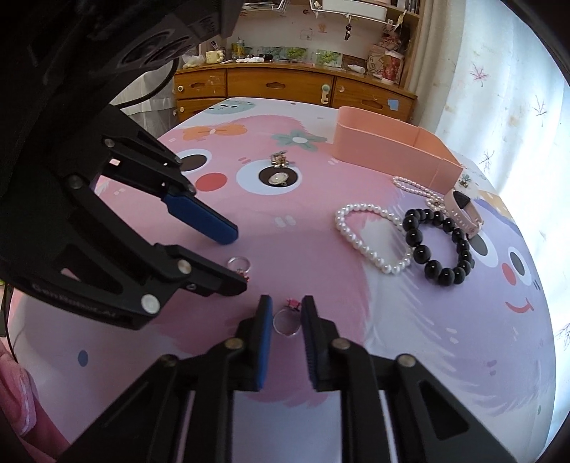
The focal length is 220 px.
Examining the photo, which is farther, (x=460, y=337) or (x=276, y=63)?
(x=276, y=63)

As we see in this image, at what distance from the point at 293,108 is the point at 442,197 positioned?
0.345 metres

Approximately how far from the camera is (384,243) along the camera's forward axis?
0.171 meters

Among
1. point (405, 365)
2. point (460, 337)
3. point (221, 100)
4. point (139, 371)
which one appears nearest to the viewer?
point (405, 365)

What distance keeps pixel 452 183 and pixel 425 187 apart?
0.045 metres

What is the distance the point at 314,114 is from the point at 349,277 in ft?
1.216

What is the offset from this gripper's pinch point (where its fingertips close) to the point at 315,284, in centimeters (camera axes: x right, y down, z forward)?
(1.9, -1.0, 1.4)

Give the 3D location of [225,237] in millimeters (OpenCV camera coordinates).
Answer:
(-43, -5, 152)

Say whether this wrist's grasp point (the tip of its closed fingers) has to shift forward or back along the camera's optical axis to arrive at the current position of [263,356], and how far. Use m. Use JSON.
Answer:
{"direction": "back", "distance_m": 0.053}

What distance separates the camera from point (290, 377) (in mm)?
104

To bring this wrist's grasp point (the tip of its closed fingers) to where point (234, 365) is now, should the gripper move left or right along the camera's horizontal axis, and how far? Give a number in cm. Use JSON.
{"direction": "left", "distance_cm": 2.0}

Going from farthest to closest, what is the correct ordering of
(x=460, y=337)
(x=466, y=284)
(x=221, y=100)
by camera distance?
(x=221, y=100) → (x=466, y=284) → (x=460, y=337)

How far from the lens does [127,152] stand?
88 millimetres

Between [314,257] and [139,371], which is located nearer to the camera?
[139,371]

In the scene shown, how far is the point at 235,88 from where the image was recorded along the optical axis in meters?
0.806

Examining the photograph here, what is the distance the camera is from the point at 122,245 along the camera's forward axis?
64 millimetres

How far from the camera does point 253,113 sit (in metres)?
0.362

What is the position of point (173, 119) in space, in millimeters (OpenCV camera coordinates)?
(-674, -756, 1017)

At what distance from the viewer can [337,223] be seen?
175 millimetres

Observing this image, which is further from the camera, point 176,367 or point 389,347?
point 389,347

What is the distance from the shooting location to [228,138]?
281 mm

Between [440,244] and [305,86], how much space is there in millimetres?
870

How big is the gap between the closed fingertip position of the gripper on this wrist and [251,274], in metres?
0.034

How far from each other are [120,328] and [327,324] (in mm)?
134

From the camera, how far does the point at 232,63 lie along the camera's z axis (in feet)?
2.396

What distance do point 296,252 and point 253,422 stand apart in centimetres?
11.8

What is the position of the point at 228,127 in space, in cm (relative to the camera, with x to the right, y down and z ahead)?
(-9.4, -19.1, 30.8)
